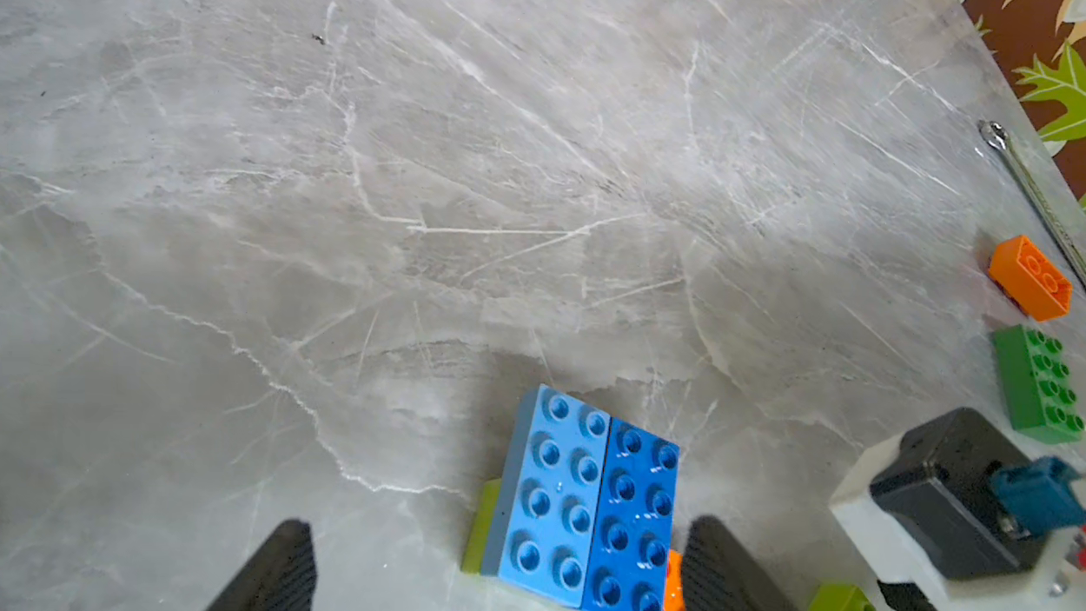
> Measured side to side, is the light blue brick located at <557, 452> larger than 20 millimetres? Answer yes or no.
yes
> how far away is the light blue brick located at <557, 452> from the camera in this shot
212 millimetres
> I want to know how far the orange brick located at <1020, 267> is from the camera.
409 millimetres
